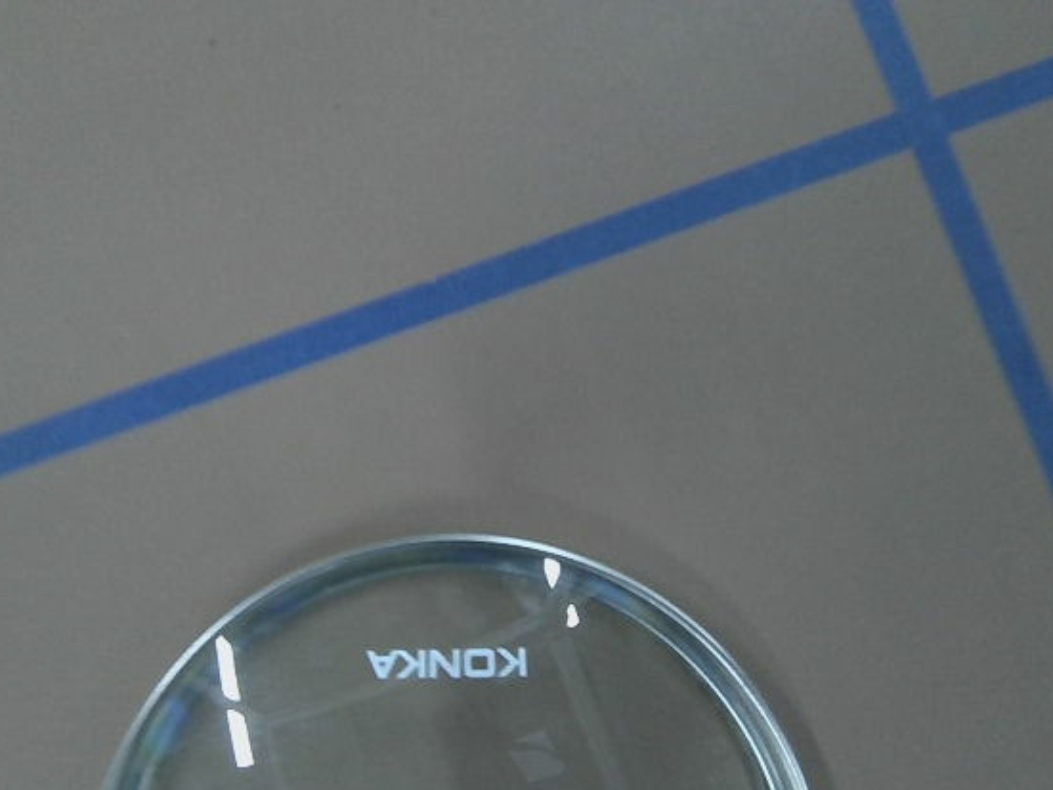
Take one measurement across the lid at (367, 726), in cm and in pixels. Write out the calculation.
Actual size ≈ 15.7 cm
Edges: (132, 726), (776, 726)
Apparent size = 776 - 132 = 644 px
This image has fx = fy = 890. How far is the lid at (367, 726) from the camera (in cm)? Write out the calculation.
Distance from the camera = focal length · actual size / apparent size = 890 · 15.7 / 644 = 21.7 cm
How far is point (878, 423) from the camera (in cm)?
22.4
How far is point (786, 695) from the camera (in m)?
0.220
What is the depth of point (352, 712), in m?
0.219
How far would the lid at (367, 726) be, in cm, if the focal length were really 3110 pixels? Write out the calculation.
Distance from the camera = focal length · actual size / apparent size = 3110 · 15.7 / 644 = 75.8 cm
